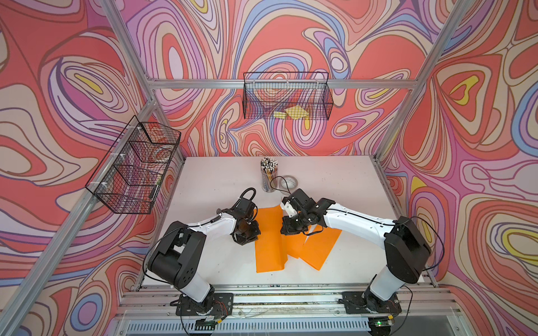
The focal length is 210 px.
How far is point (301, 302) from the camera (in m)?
0.765
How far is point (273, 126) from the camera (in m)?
1.115
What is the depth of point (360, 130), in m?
1.139
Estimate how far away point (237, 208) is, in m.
0.757
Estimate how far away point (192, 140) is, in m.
1.174
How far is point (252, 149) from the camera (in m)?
1.232
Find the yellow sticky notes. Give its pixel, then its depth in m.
(297, 112), 0.934 m
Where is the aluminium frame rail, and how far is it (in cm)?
(275, 309), 74.2 cm
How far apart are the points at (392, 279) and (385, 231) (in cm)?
16.4
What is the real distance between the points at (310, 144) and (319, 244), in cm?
58.1
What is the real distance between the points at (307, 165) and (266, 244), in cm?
55.8
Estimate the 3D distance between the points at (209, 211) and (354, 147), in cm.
94.6
